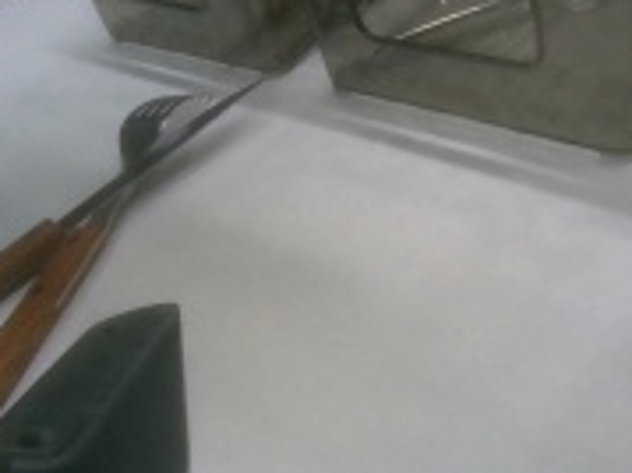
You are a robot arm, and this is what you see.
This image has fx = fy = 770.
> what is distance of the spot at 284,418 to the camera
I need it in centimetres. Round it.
23 centimetres.
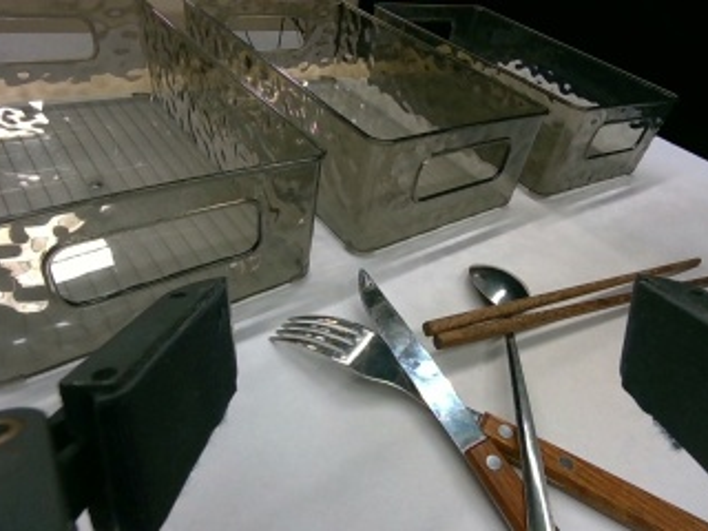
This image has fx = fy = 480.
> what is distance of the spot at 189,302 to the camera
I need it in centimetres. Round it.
8 centimetres.
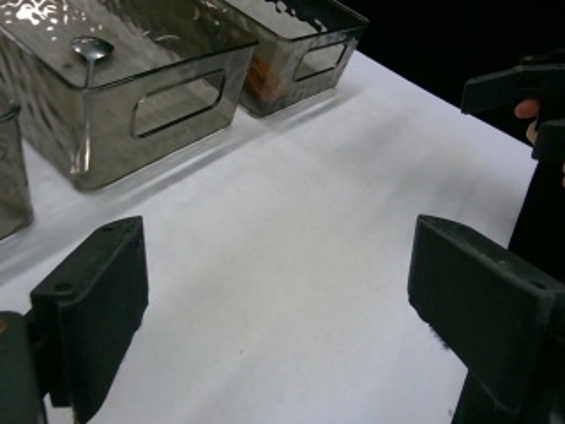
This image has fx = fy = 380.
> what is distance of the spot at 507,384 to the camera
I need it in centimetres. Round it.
7 centimetres.
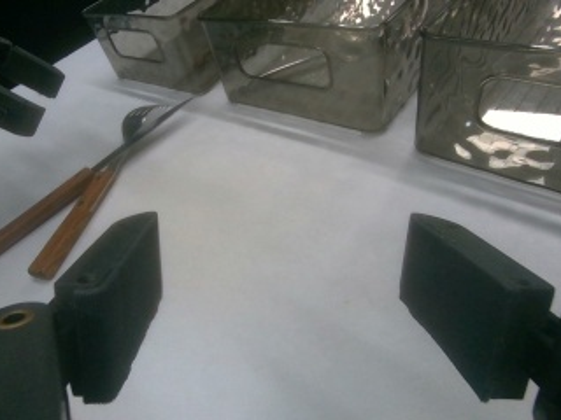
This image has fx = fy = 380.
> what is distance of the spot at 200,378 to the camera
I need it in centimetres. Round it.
18 centimetres.
